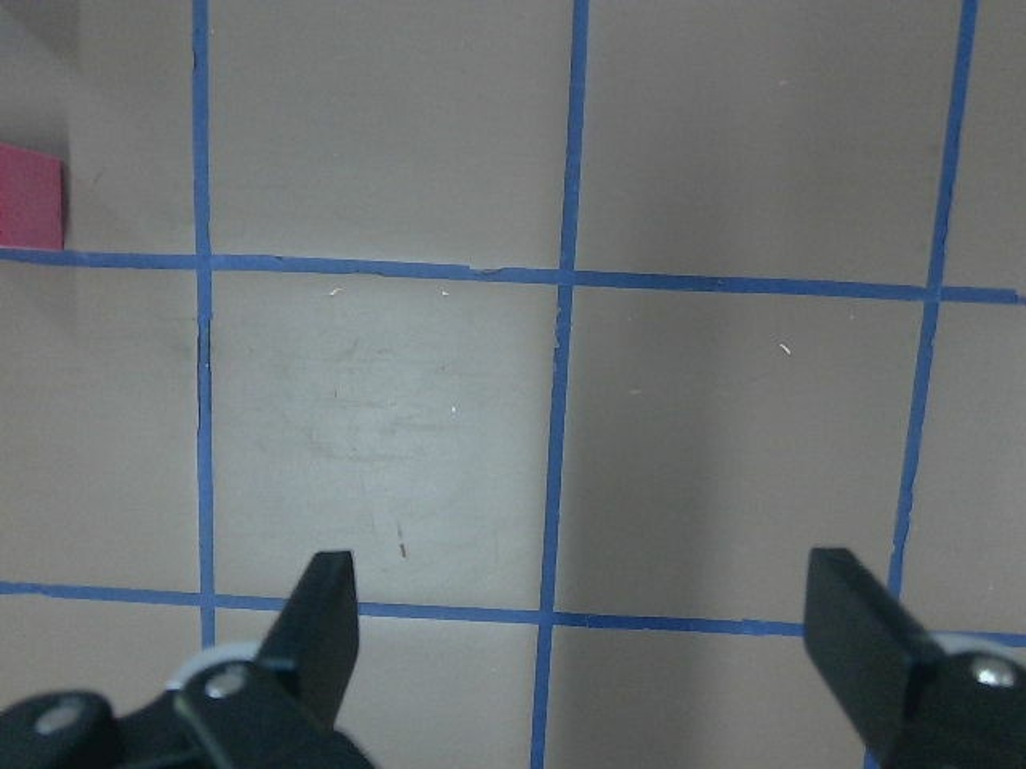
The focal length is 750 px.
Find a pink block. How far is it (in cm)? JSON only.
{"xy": [28, 194], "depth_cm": 45.9}
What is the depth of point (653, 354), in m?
0.501
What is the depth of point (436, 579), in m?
0.526
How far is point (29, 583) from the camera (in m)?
0.531
